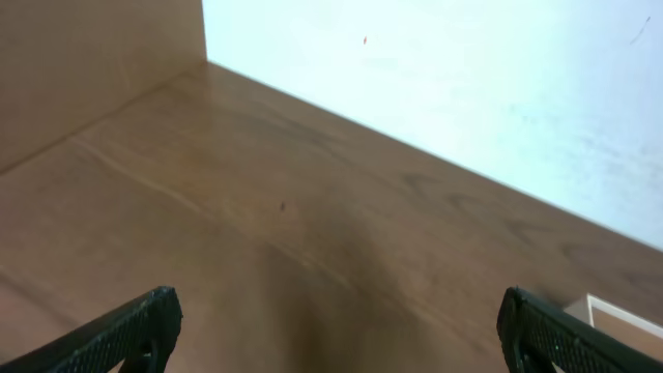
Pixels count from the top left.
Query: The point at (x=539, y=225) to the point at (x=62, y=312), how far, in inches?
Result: About 27.8in apart.
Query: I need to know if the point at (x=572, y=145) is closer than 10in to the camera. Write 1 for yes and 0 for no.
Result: 0
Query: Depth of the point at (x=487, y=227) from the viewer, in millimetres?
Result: It's roughly 568mm from the lens.
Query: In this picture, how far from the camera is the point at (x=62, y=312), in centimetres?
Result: Roughly 36.4cm from the viewpoint.
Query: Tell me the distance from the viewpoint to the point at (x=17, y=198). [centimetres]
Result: That's 44.5cm.
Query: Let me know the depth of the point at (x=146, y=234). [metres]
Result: About 0.444m.
